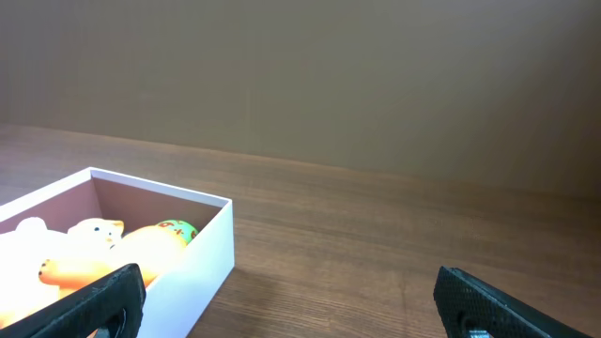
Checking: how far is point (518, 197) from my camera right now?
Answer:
0.57 metres
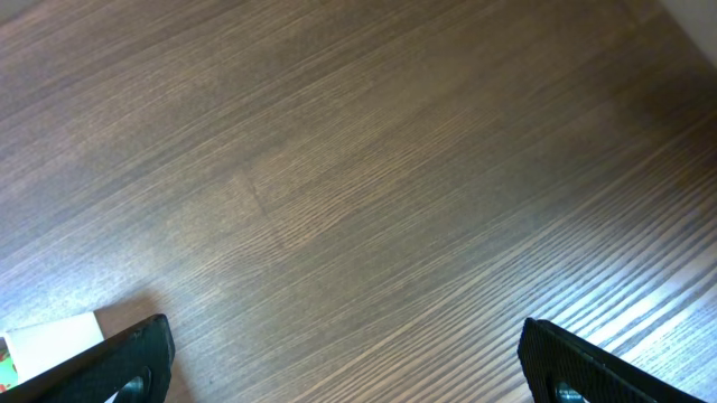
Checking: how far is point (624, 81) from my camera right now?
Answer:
0.39 metres
